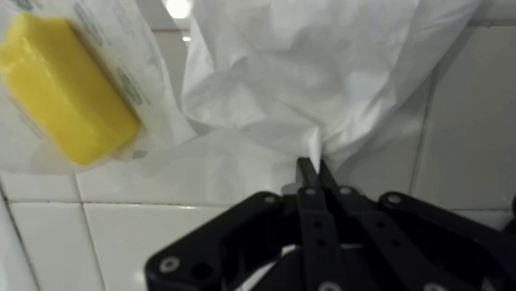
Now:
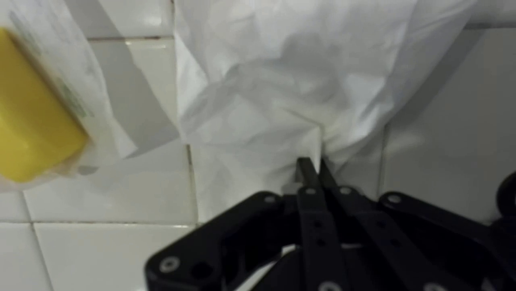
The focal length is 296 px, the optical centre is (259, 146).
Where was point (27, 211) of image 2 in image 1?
[77, 191]
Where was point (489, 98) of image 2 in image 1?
out of view
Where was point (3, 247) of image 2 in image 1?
[53, 225]
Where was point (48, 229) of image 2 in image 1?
[97, 209]
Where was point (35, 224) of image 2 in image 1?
[85, 204]
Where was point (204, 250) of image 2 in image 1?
on the gripper
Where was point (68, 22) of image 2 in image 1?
[135, 15]
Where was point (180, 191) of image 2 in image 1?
[224, 176]
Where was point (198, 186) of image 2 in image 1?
[241, 172]
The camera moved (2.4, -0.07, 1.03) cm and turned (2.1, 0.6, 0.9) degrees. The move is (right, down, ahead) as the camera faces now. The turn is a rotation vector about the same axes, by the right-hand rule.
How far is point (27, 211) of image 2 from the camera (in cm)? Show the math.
Match in image 1: (77, 191)
Lens distortion: small
With the camera's turn undone = (77, 191) rotated by (-2.1, -0.6, -0.9) degrees = (72, 205)
Disparity in x = 72 - 27 = 45 px
Pixels from centre = 72 - 259 = -187 px
Depth = (focal length * move right - pixels from centre * move ahead) / disparity = (296 * 2.4 - (-187) * 1.03) / 45 = (710.4 - (-192.61)) / 45 = 903.01 / 45 = 20.1 cm
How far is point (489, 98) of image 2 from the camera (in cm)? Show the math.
Match in image 1: out of view, so can't triangulate
Depth by eye: about 15.5 cm
